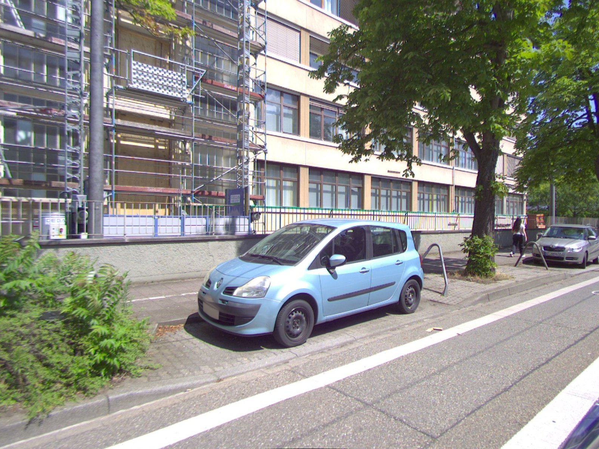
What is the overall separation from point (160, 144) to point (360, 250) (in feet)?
35.2

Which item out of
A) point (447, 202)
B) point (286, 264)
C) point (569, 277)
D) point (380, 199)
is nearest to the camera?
point (286, 264)

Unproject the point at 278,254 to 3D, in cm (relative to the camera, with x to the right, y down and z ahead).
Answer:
(-29, 41, 515)

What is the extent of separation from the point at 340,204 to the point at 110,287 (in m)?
19.0

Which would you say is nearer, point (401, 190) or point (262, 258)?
point (262, 258)

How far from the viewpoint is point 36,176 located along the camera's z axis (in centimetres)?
1172

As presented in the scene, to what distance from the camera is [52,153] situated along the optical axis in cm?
1153

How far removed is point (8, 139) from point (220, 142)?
636 centimetres

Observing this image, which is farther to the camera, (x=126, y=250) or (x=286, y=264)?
(x=126, y=250)

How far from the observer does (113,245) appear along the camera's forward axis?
7623 millimetres

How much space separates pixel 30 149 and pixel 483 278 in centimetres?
1334

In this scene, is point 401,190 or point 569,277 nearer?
point 569,277

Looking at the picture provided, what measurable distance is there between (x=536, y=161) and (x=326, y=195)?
11839 mm

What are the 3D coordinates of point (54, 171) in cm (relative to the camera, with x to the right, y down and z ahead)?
(-773, -160, 1192)

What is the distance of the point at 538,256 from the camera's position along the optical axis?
523 inches

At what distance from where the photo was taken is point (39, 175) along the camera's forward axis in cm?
1178

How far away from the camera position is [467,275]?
29.6 ft

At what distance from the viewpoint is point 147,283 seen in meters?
7.95

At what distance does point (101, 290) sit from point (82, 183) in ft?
21.7

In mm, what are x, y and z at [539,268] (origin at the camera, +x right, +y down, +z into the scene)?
(7527, 1314, 11454)

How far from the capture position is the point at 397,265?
6014mm

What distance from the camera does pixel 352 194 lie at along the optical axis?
25.8 meters

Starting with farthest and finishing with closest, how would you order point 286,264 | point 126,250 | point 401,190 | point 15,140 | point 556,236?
point 401,190 → point 556,236 → point 15,140 → point 126,250 → point 286,264
